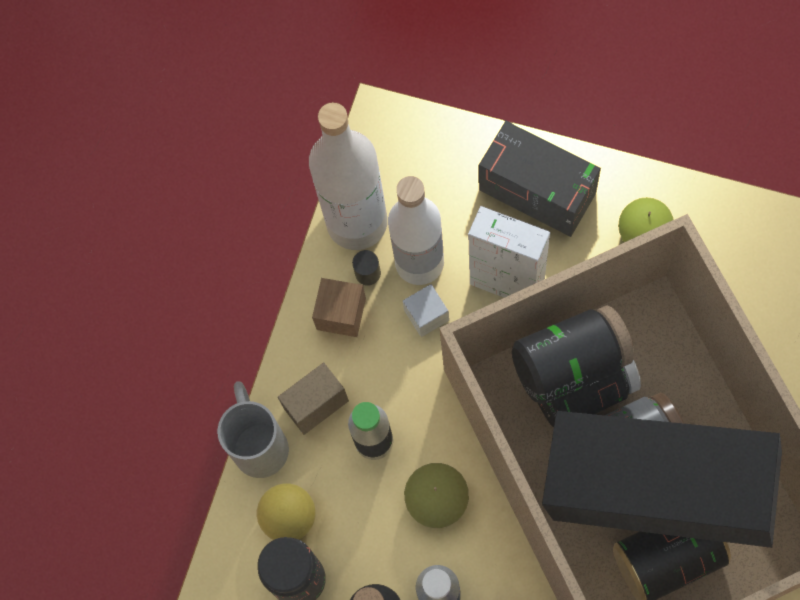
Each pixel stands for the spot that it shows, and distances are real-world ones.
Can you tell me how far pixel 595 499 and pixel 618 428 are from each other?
8.0 centimetres

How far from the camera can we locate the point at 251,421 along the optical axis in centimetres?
170.8

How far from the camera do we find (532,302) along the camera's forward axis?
63.43 inches

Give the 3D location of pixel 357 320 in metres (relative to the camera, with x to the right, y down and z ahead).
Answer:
(-0.050, 0.024, 1.735)

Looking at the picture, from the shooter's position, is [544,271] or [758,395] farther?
[544,271]

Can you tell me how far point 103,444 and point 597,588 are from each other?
101.5 cm

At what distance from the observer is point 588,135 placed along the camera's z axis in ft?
8.198

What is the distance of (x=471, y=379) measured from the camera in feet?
5.119

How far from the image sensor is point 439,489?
162.9 centimetres

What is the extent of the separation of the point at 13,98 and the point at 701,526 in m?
1.581

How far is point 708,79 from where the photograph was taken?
99.17 inches

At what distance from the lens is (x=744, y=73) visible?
2519 millimetres

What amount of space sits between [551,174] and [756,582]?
0.520 meters

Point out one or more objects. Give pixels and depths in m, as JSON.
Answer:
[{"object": "jar", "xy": [291, 570], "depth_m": 1.551}]

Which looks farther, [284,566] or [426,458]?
[426,458]

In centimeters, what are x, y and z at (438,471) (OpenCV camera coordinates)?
(4.3, 19.2, 164.1)

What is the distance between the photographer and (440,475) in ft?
5.370
